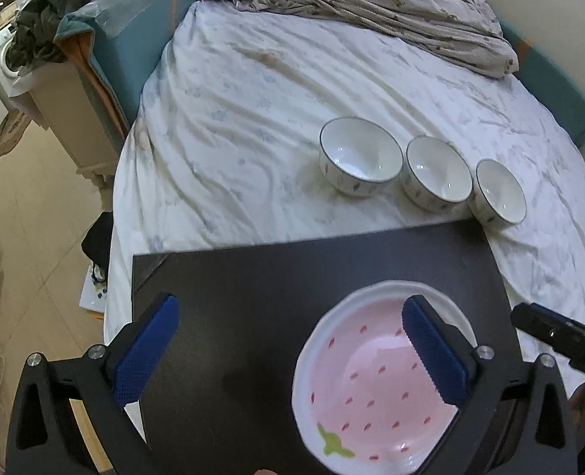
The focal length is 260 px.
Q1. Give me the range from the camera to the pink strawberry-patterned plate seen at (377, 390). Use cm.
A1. ~21.4 cm

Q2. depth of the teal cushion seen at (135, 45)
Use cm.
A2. ~29.1 cm

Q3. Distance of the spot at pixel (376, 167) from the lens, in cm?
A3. ~35.3 cm

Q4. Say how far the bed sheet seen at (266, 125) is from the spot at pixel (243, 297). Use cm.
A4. ~25.5 cm

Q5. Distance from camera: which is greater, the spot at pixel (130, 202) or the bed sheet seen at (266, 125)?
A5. the bed sheet seen at (266, 125)

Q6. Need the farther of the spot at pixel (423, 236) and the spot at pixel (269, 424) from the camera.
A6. the spot at pixel (423, 236)

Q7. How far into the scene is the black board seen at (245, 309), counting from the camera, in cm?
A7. ~25.8 cm

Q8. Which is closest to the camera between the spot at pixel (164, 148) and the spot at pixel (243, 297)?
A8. the spot at pixel (243, 297)

